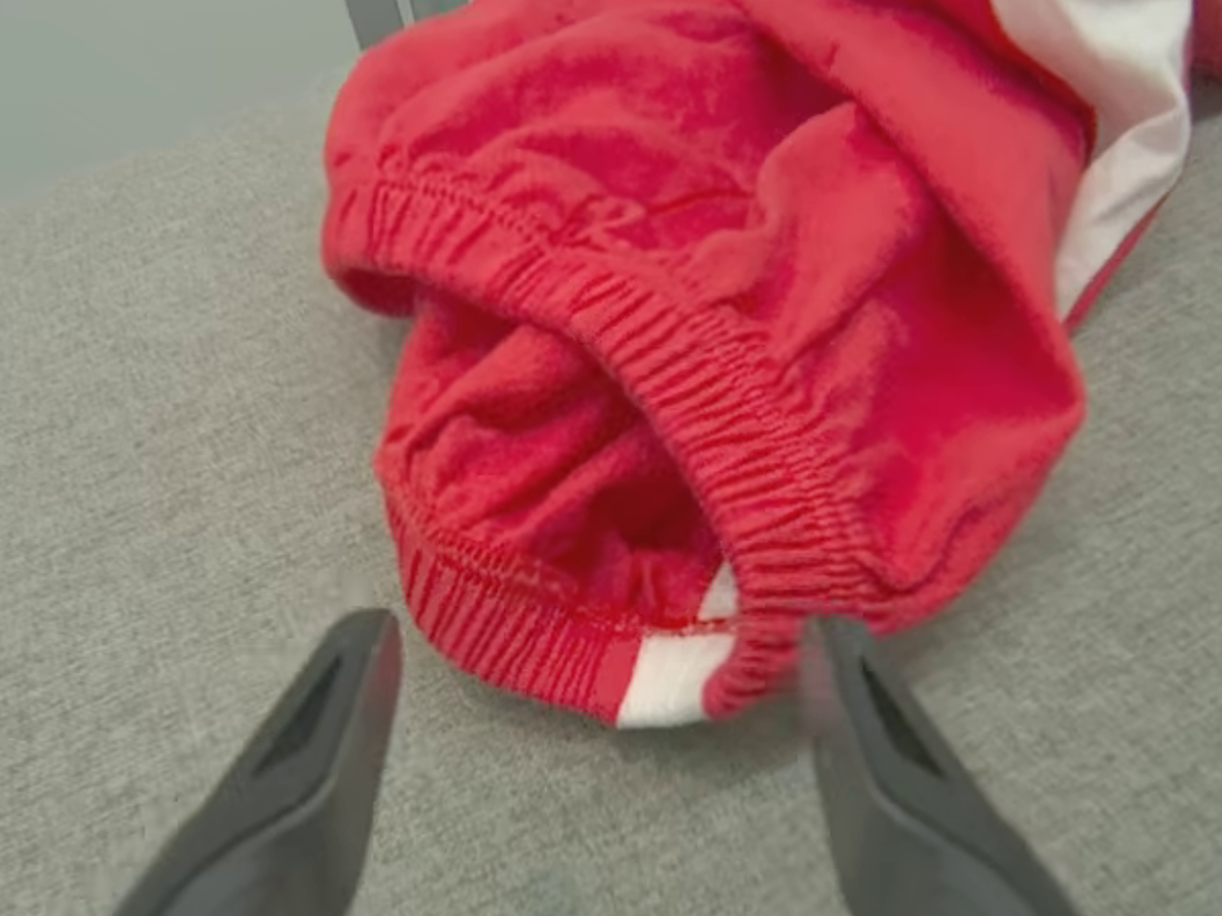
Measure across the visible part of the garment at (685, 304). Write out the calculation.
Real span ≈ 14.0 cm
Edge pixels: (397, 374), (1170, 187)
Span in the image = √((1170 - 397)² + (374 - 187)²) = 795 px
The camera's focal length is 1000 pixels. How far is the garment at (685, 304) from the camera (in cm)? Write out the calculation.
Distance = focal length · real span / span in the image = 1000 · 14.0 / 795 = 17.6 cm
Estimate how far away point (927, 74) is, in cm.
17.8
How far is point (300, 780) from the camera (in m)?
0.080
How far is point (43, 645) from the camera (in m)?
0.179
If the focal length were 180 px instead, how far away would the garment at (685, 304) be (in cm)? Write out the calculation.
Distance = focal length · real span / span in the image = 180 · 14.0 / 795 = 3.2 cm
